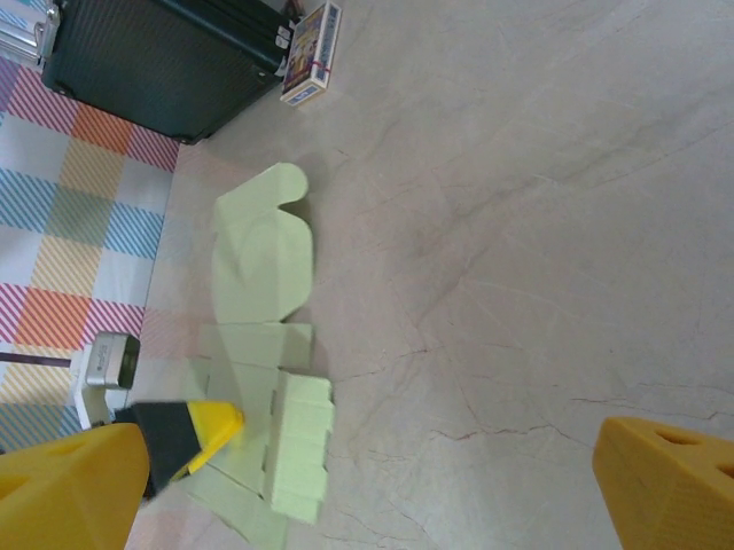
(1) What distance separates the point at column 609, row 141 from the camera? (in metres)
Solution: approx. 0.207 m
(2) Between the point at column 590, row 85 and the point at column 317, row 104, what's the distance? (in metres)
Solution: approx. 0.279 m
(3) How far is the point at column 317, row 104 beyond the point at column 664, row 81 as seen from the camera? (in metres)
Solution: approx. 0.246 m
(4) Quick check: how far is the point at column 728, row 226 from the point at column 664, row 81? (in metres)
Solution: approx. 0.072 m
